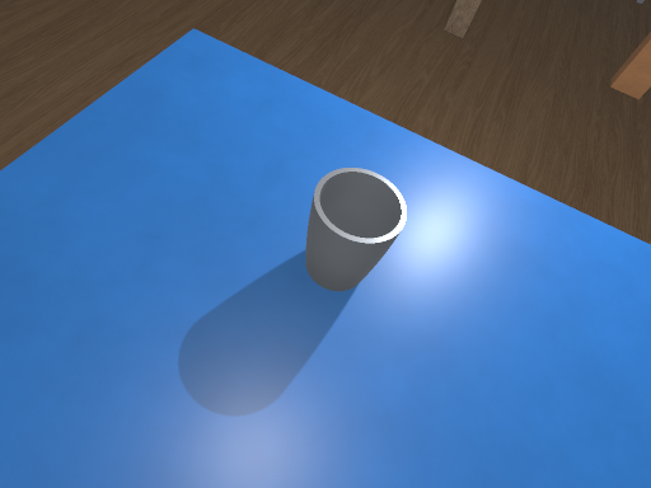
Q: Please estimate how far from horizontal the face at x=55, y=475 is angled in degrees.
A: 0
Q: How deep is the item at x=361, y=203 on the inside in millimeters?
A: 78
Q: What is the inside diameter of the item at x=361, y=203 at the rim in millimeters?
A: 57
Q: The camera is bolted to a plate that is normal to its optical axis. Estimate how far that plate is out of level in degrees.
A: 36
